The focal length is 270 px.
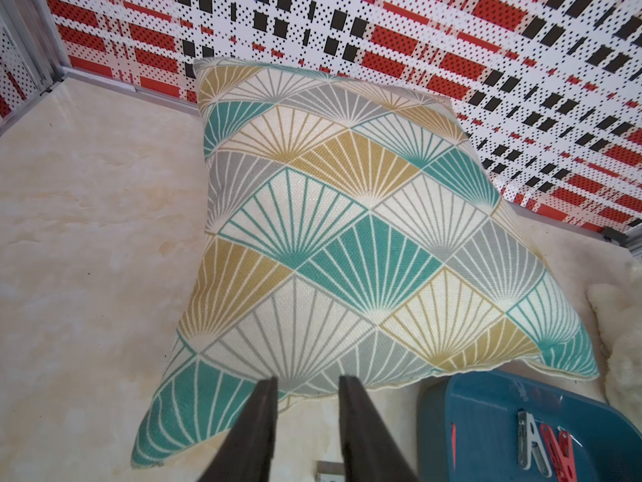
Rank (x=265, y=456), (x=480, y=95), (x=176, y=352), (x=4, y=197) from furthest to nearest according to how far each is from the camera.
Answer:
1. (x=480, y=95)
2. (x=4, y=197)
3. (x=176, y=352)
4. (x=265, y=456)

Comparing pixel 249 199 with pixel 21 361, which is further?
pixel 21 361

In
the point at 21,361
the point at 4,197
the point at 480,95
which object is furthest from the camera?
the point at 480,95

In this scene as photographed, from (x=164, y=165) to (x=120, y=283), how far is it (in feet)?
0.562

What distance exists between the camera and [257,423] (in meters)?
0.070

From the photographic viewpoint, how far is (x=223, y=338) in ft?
0.559

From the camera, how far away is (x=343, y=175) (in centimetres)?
22.1

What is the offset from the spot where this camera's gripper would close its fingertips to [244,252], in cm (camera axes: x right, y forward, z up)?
(-4.9, 9.2, 4.2)

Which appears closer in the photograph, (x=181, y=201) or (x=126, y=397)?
(x=126, y=397)

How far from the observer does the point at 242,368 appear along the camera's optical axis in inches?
6.76

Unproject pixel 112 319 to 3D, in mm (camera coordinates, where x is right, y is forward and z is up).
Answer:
(-214, 266, -76)

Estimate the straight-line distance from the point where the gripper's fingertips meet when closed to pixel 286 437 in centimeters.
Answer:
21.3

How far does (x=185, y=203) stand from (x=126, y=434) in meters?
0.244

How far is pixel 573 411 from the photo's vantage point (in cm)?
32.4

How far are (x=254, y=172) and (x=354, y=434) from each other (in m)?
0.185

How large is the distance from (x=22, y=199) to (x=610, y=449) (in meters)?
0.724

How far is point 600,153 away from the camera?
52.8cm

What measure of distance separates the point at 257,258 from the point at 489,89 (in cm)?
48.6

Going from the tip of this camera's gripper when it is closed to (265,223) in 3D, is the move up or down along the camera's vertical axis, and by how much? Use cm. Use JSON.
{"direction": "up", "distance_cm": 6.2}

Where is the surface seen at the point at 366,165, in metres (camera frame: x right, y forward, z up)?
(0.038, 0.232, 0.060)

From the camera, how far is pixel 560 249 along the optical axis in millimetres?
558

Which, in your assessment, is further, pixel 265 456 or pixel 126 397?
pixel 126 397

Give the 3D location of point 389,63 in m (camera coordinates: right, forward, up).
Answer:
(0.106, 0.431, 0.262)

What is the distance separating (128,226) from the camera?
1.044 feet

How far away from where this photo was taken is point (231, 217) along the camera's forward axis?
8.09 inches

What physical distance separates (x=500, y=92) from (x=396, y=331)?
454 millimetres

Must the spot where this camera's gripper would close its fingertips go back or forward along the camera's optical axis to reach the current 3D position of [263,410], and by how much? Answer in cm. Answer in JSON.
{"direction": "back", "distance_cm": 2.1}
